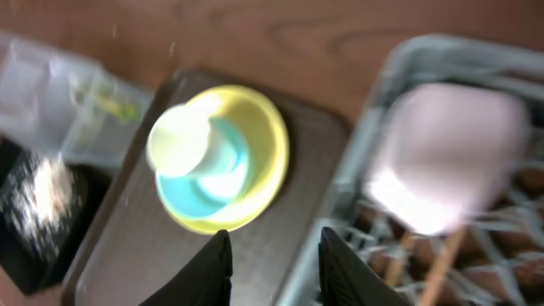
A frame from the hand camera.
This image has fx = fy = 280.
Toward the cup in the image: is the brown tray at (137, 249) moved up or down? Up
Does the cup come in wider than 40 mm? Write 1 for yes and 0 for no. 1
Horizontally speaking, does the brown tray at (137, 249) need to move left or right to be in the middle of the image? Right
